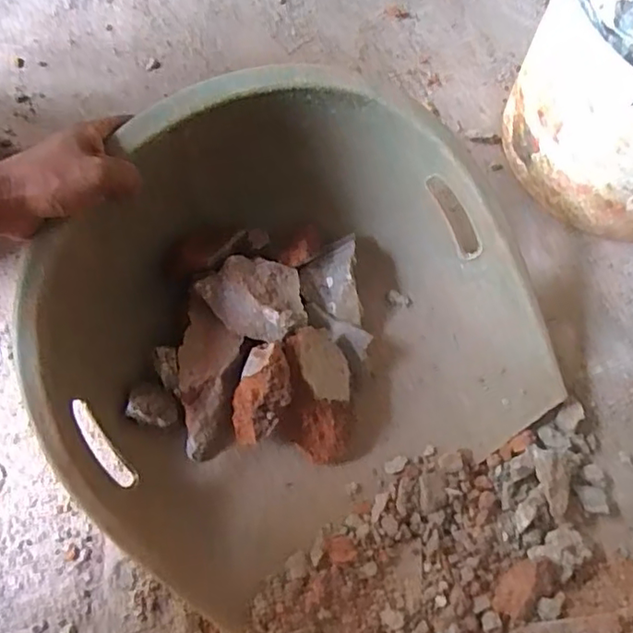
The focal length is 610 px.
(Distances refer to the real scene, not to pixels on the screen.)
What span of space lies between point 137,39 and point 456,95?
0.392 meters

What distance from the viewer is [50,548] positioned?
1.739 feet

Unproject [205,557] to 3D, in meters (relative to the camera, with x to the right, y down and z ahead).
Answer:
(-0.092, 0.200, 0.511)

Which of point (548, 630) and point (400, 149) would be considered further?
point (400, 149)

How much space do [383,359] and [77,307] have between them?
0.283 meters

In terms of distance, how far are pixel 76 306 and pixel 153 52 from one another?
0.371 metres

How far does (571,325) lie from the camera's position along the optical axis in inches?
24.47

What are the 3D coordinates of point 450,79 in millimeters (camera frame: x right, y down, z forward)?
(168, -296, 748)

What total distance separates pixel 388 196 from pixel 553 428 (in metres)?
0.269

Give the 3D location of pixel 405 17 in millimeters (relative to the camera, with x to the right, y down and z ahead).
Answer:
(117, -393, 785)

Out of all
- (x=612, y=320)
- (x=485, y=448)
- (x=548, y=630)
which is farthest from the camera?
(x=612, y=320)

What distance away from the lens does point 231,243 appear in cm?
58.8

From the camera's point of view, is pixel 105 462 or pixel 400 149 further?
pixel 400 149

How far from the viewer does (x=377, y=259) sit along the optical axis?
0.624 m

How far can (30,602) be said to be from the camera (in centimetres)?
51.4

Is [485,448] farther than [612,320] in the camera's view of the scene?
No

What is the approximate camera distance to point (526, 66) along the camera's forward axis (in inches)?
25.70

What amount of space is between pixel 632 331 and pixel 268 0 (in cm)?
58.1

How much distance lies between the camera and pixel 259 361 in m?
0.511

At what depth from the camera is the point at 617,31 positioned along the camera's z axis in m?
0.485

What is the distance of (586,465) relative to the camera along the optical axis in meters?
0.562

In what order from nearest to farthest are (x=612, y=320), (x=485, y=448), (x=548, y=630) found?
(x=548, y=630) < (x=485, y=448) < (x=612, y=320)

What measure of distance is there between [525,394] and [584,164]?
0.236 metres
